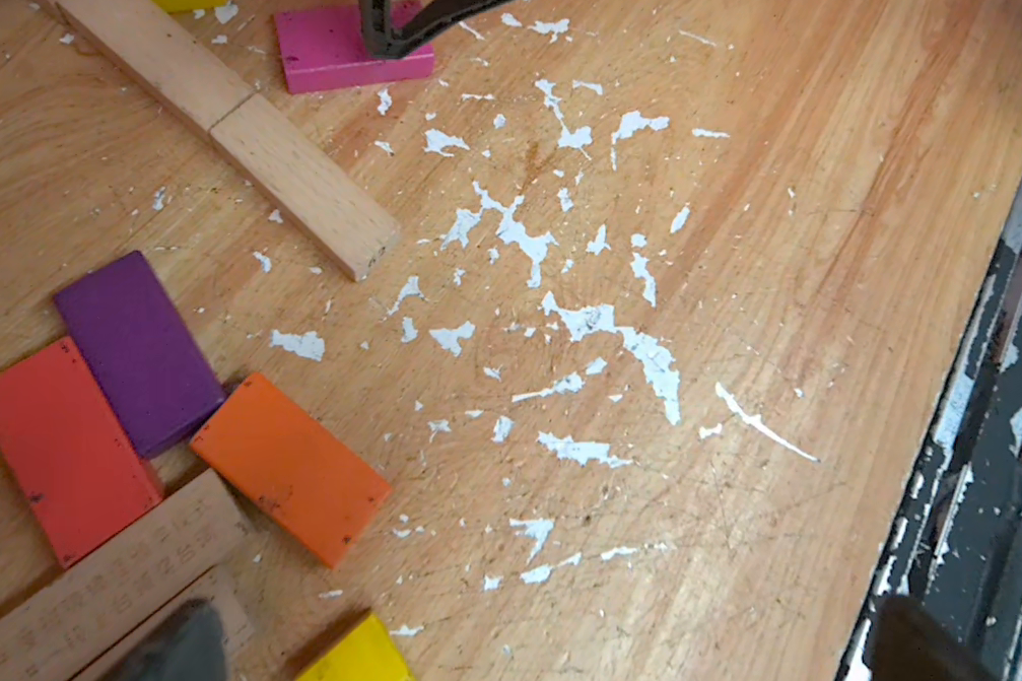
Q1. Assuming grippers parked at each side edge of the image and the closer one picks things up, will the right gripper pick up the purple block seen at (120, 313)?
A1. no

Q2. Suppose someone pokes the orange block seen at (262, 445) so it slides left in the picture; does it go away from the centre or toward the centre of the frame?
A2. away from the centre

Q3. To make space for a caption beside the red block seen at (85, 482), away from the orange block seen at (262, 445), should the image be padded on the left or right edge?
A3. left

Q4. Which side of the image, left or right, is nearer to the purple block seen at (120, 313)?
A4. left

